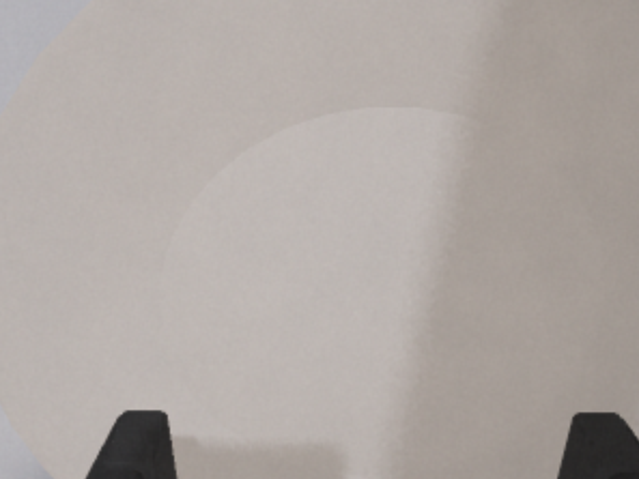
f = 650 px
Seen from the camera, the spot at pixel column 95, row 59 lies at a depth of 14.1 cm.
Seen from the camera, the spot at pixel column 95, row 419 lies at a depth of 19.6 cm.
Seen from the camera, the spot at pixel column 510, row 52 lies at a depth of 14.9 cm.
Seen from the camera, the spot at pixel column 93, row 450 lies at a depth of 20.0 cm.
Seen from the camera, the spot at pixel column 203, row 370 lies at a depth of 20.0 cm.
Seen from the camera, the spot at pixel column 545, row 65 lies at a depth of 15.1 cm.
